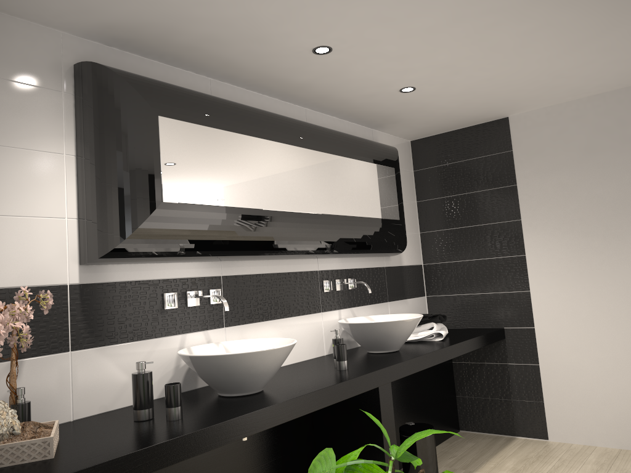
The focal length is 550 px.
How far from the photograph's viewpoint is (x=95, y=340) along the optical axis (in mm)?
2363

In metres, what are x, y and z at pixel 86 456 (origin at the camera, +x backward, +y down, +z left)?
(-1.71, 0.75, 0.72)

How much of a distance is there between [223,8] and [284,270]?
5.31 ft

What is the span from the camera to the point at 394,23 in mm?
2622

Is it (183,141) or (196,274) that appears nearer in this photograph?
(183,141)

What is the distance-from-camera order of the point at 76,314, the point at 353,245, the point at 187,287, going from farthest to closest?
the point at 353,245 → the point at 187,287 → the point at 76,314

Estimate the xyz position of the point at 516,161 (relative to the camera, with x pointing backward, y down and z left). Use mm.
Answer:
(-4354, -454, -1599)

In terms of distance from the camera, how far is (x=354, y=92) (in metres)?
3.54

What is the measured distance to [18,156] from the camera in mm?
2212

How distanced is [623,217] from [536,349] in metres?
1.17

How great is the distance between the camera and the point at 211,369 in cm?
237

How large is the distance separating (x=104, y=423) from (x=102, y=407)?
0.71 ft

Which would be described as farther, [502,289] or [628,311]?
[502,289]

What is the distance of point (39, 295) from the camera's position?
211 cm

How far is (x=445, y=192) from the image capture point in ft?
15.5

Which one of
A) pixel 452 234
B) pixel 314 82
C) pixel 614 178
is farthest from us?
pixel 452 234

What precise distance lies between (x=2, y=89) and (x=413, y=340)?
2.95m

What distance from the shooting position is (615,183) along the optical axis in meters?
3.91

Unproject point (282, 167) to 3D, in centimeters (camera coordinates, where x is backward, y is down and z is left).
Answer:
(-309, -29, 19)

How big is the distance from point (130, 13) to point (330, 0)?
856 millimetres

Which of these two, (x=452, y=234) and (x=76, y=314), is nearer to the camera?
(x=76, y=314)

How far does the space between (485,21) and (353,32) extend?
65cm

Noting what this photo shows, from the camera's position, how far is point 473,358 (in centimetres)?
450
